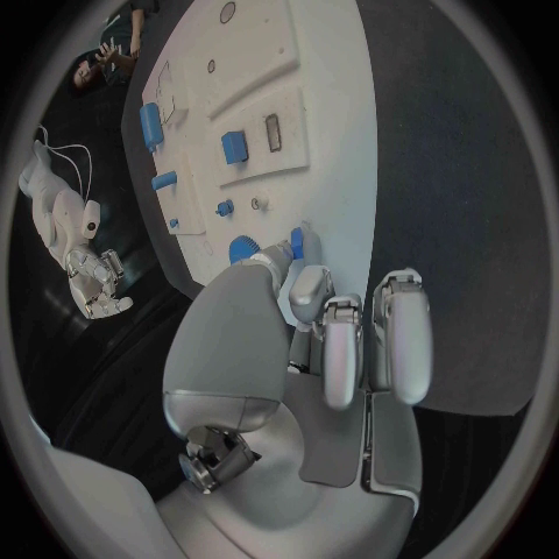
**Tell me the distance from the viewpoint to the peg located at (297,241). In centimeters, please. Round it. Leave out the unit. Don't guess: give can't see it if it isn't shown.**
13

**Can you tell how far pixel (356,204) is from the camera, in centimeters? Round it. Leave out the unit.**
11

